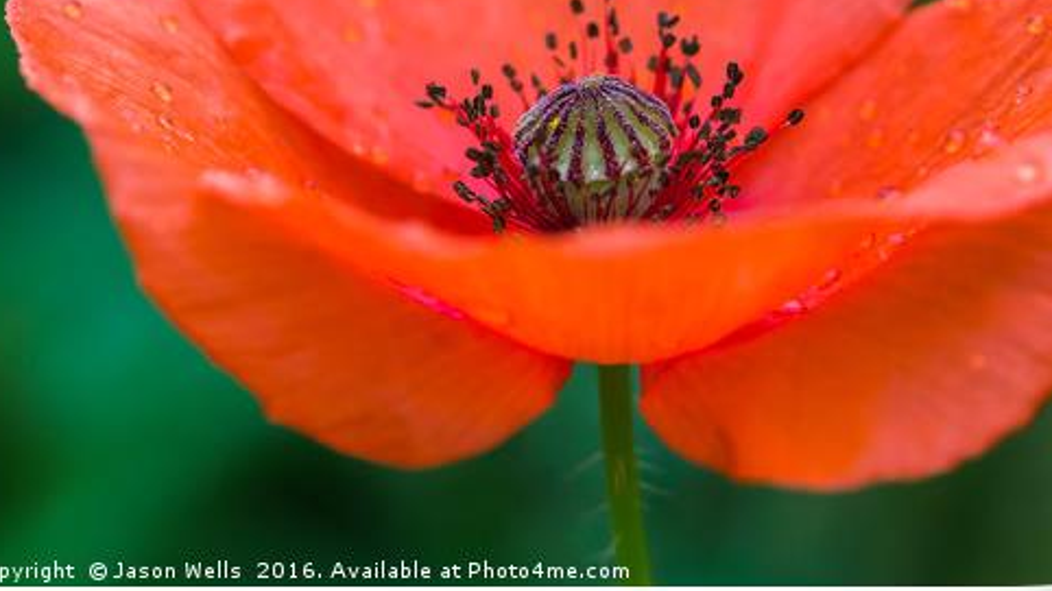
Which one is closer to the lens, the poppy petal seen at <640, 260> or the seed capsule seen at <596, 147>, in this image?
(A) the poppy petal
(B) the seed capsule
A
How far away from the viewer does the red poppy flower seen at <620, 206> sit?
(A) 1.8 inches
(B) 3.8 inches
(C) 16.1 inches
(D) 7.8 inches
D
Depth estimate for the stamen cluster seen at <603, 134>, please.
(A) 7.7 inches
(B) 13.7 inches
A
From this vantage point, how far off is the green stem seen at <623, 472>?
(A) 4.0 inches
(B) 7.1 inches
B
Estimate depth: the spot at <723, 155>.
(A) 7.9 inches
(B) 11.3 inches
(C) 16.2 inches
A
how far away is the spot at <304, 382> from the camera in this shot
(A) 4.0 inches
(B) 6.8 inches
B
